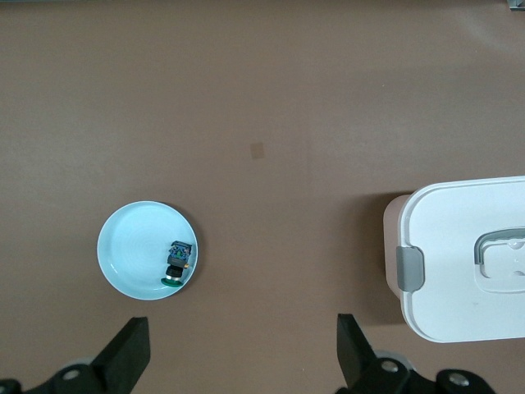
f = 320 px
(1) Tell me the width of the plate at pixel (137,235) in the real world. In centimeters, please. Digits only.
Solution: 18.4
